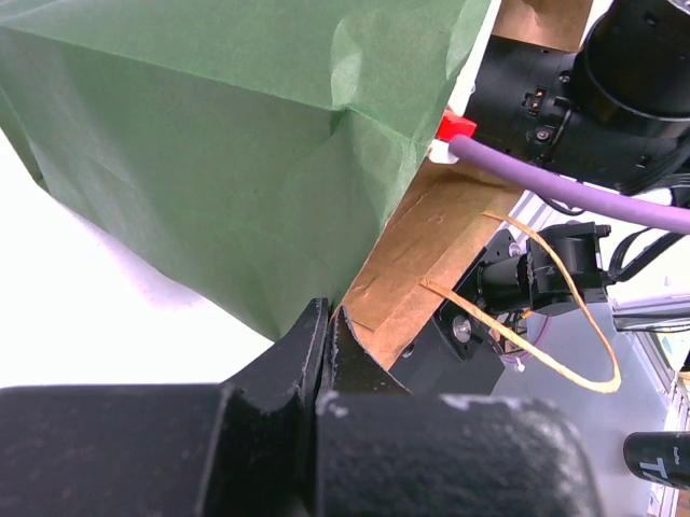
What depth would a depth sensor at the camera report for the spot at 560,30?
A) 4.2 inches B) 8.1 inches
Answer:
B)
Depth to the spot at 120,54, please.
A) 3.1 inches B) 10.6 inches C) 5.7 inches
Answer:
C)
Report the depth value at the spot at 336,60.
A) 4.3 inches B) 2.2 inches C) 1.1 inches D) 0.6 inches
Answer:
A)
